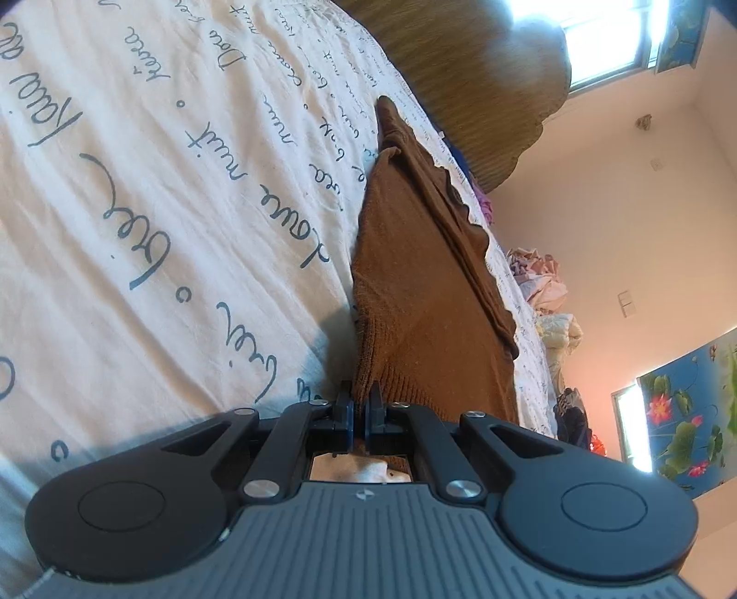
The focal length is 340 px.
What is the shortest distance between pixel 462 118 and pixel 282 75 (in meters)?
1.483

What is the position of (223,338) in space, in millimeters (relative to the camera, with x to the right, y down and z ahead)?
(-48, 10, 110)

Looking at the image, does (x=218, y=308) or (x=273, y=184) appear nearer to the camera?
(x=218, y=308)

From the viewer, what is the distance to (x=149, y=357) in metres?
0.085

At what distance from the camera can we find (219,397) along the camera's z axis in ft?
0.334

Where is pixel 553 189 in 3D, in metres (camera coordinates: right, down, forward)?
(1.380, -0.864, 2.109)

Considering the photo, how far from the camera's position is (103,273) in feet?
0.254

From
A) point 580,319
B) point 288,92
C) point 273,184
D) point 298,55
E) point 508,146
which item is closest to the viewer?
point 273,184

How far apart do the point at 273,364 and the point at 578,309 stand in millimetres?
2430

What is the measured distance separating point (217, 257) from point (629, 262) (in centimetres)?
256.9

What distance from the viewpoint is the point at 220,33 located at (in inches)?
5.54

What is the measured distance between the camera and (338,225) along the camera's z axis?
19.7 centimetres

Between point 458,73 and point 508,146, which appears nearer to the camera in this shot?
point 458,73

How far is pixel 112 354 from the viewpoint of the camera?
75 millimetres

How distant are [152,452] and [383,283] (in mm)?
172

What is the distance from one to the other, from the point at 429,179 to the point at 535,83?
4.408 ft

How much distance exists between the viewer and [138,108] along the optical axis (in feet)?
0.316

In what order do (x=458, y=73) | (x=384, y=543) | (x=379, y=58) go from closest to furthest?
(x=384, y=543) < (x=379, y=58) < (x=458, y=73)

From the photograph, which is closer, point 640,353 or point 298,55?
point 298,55

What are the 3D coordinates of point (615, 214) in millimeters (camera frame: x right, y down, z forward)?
(1781, -661, 1874)

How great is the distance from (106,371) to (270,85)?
0.189m

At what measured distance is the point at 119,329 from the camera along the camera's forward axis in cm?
7.8

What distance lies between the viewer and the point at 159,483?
53mm
